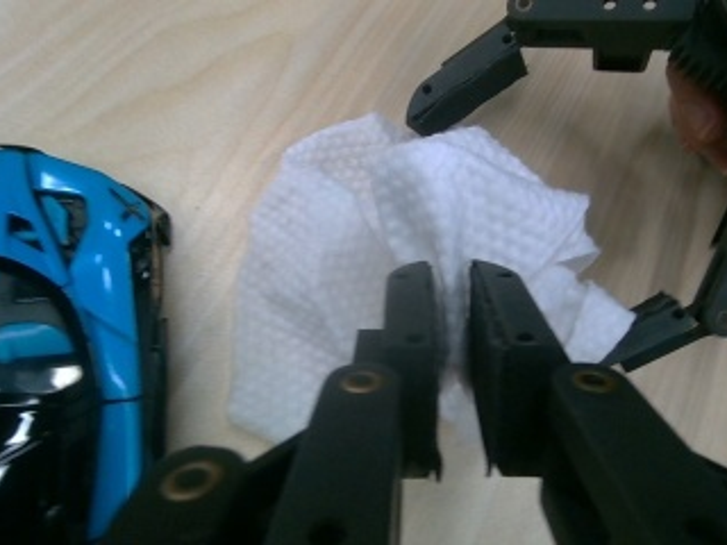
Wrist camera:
I want to know how far the surface at <512, 400> is from the camera. Answer in a sentence.
Its depth is about 2.8 inches.
Checking: how far is the surface at <671, 382> from the surface at <44, 248>? Tell me briefly.
Looks like 7.5 inches.
Find how much deeper the surface at <585, 169> is than the surface at <471, 316> in this image. Tell me briefly.
Estimated 3.7 inches.
Roughly how far is the surface at <512, 400> from the surface at <585, 169> in the actual scene? Answer in a sentence.
The distance is about 5.8 inches.
